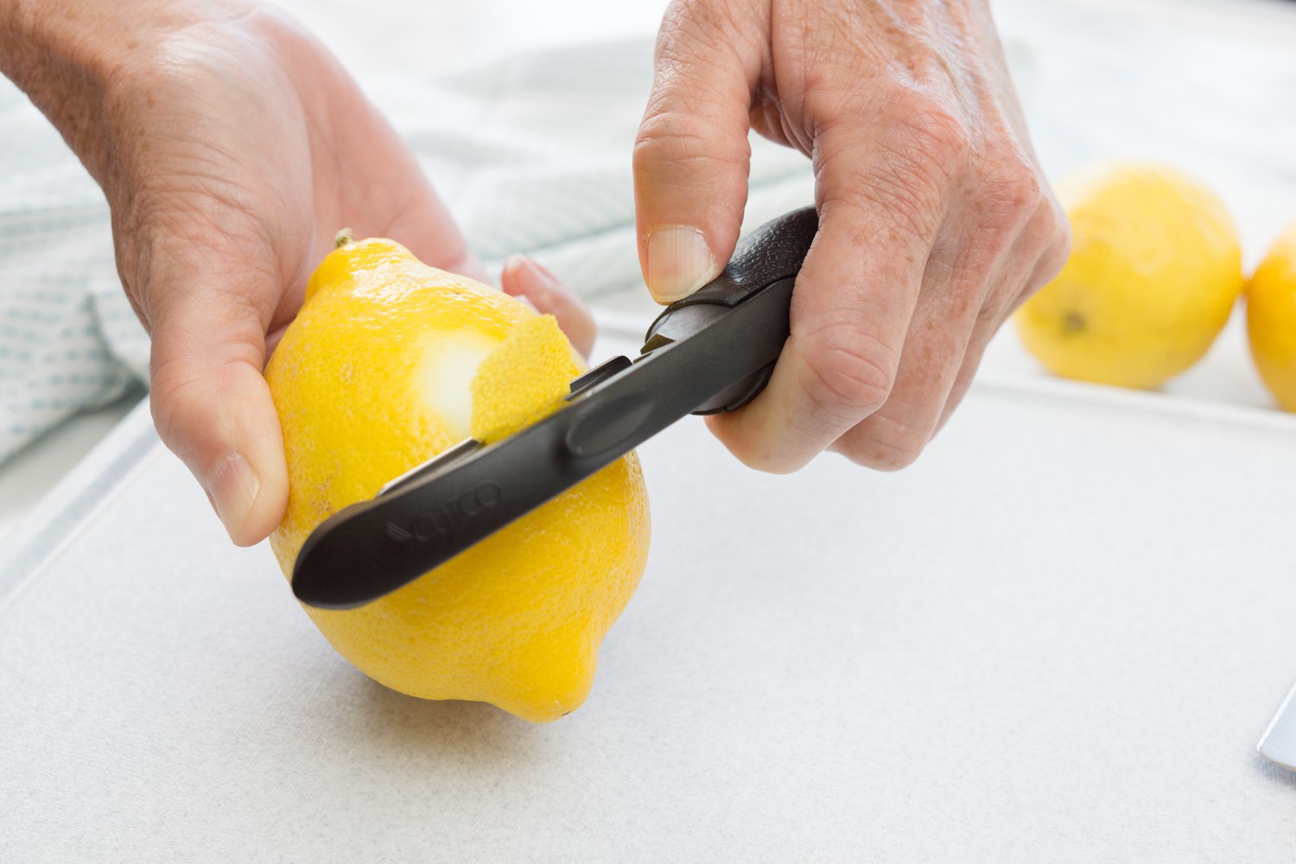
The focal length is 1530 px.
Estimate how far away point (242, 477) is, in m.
0.305
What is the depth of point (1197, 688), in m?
0.360
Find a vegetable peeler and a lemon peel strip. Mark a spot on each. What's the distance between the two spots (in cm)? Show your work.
Vegetable peeler: at (572, 436), depth ≈ 27.6 cm
Lemon peel strip: at (521, 380), depth ≈ 29.2 cm
Offset in the image plane ≈ 1.5 cm
Depth offset = 29.2 − 27.6 = 1.6 cm
Distance = √(offset in the image plane² + depth offset²) = √(1.5² + 1.6²) = 2.2 cm
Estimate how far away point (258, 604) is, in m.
0.373
